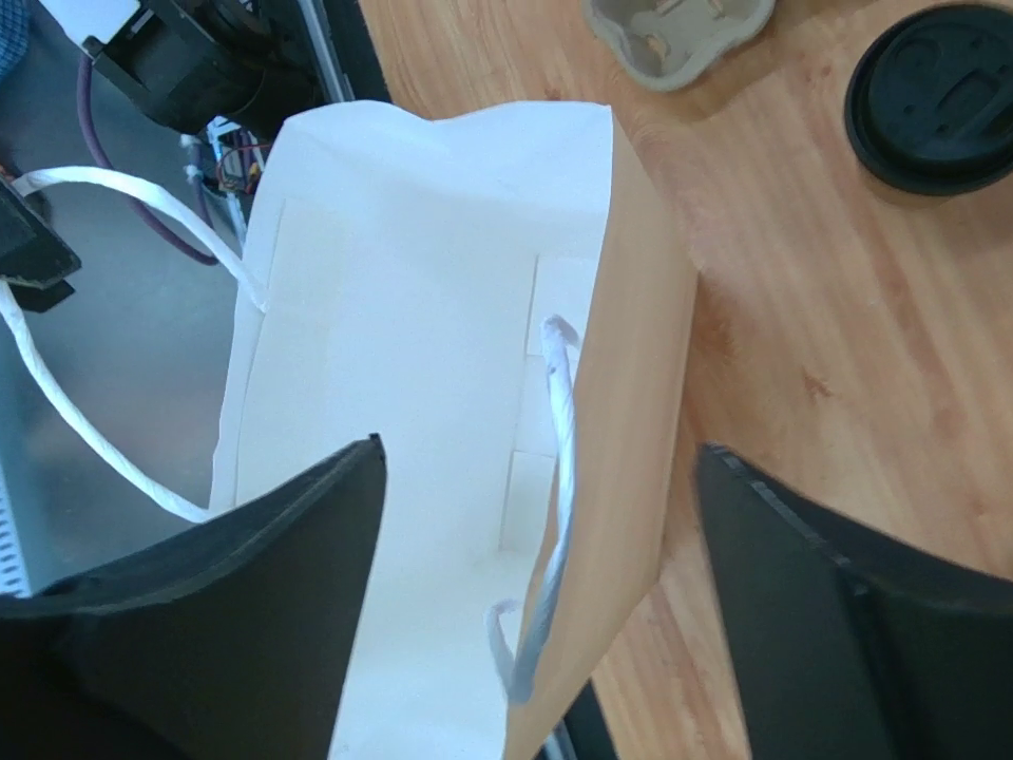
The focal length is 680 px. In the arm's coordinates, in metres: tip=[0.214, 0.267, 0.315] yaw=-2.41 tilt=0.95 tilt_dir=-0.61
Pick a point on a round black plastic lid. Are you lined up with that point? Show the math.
Round black plastic lid: pixel (953, 91)
Going straight down, the gripper lands at: (690, 420)
Offset right in the image ≈ 0.131 m
Offset up in the image ≈ 0.152 m
Image right, in the arm's axes = (cos(yaw), sin(yaw)) = (cos(-2.41), sin(-2.41)) = (-0.744, -0.668)
Image up, in the arm's axes = (-sin(yaw), cos(yaw)) = (0.668, -0.744)
Move = offset right * image right + offset up * image up = 0.131 * (-0.744, -0.668) + 0.152 * (0.668, -0.744) = (0.004, -0.201) m
Target = tip + move = (0.214, 0.267) + (0.004, -0.201) = (0.218, 0.066) m
Length of the move = sqrt(0.004^2 + (-0.201)^2) = 0.201 m
Lined up (within 0.02 m)? 0.201 >= 0.02, so no
